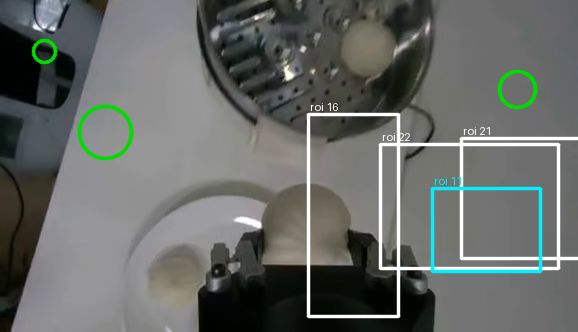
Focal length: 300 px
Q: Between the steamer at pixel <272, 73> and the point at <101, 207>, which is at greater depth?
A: The point at <101, 207> is deeper.
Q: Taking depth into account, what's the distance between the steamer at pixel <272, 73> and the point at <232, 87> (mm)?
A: approx 81mm
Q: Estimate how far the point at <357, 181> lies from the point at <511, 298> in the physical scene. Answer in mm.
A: My estimate is 482mm.
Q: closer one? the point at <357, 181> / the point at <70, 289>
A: The nearer one is the point at <70, 289>.
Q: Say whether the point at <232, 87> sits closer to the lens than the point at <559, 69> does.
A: yes
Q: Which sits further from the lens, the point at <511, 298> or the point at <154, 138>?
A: The point at <511, 298> is farther.
